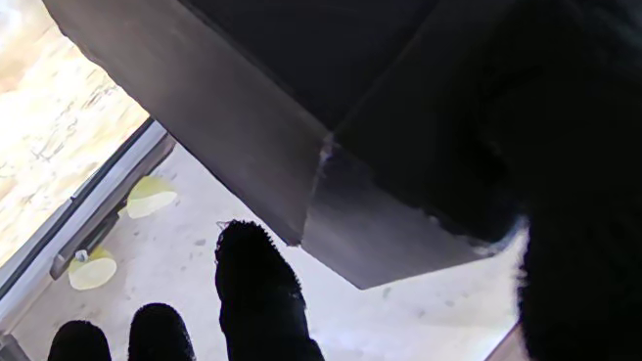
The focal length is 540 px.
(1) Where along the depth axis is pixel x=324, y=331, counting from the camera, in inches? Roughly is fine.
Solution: The camera is 17 in from pixel x=324, y=331.
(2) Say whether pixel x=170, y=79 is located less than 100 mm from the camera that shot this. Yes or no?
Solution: no
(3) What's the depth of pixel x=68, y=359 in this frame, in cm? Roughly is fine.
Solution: Depth: 13 cm.
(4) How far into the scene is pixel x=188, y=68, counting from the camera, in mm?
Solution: The camera is 118 mm from pixel x=188, y=68.
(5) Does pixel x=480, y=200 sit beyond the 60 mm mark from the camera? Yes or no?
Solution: yes
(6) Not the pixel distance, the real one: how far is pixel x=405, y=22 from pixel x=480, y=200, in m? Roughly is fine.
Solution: ~0.03 m
